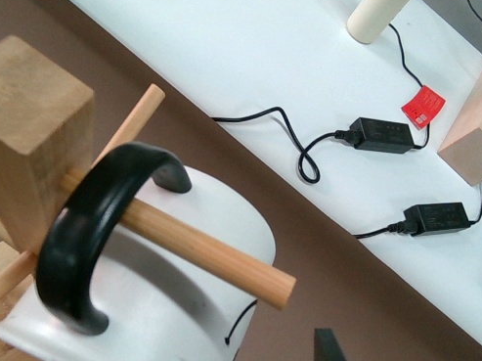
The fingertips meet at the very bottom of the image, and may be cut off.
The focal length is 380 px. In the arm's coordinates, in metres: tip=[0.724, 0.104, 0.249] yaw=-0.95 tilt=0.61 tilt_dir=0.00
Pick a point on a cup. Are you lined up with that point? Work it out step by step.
Cup: pixel (149, 304)
Going straight down, the gripper lands at: (224, 344)
Error right in the image ≈ -0.038 m
Error up in the image ≈ 0.011 m
Image right, in the arm's axes = (cos(yaw), sin(yaw)) = (cos(-0.95), sin(-0.95)) = (0.582, -0.813)
Image up, in the arm's axes = (-sin(yaw), cos(yaw)) = (0.813, 0.582)
Move = error right × image right + error up × image up = -0.038 × (0.582, -0.813) + 0.011 × (0.813, 0.582) = (-0.013, 0.037) m
Goal = tip + move = (0.724, 0.104) + (-0.013, 0.037) = (0.711, 0.141) m
Length of the move = √((-0.013)² + 0.037²) = 0.039 m
Lined up (within 0.02 m)? 0.039 ≥ 0.02, so no
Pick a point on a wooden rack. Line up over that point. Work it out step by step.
Wooden rack: pixel (17, 109)
Going straight down, the gripper lands at: (224, 344)
Error right in the image ≈ -0.078 m
Error up in the image ≈ 0.049 m
Image right, in the arm's axes = (cos(yaw), sin(yaw)) = (cos(-0.95), sin(-0.95)) = (0.582, -0.813)
Image up, in the arm's axes = (-sin(yaw), cos(yaw)) = (0.813, 0.582)
Move = error right × image right + error up × image up = -0.078 × (0.582, -0.813) + 0.049 × (0.813, 0.582) = (-0.006, 0.092) m
Goal = tip + move = (0.724, 0.104) + (-0.006, 0.092) = (0.718, 0.196) m
Length of the move = √((-0.006)² + 0.092²) = 0.092 m
Lined up before the move (within 0.02 m)? 0.092 ≥ 0.02, so no
